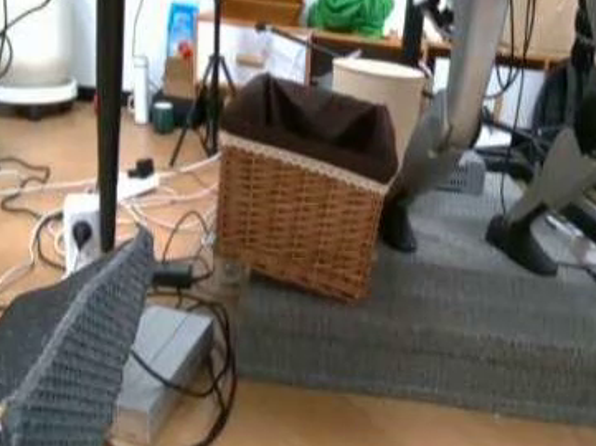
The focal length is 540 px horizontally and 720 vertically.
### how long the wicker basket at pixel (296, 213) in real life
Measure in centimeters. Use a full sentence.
The estimated length of the wicker basket at pixel (296, 213) is 28.8 cm.

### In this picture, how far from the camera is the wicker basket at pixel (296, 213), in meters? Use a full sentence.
The wicker basket at pixel (296, 213) lies at roughly 0.966 m from the camera.

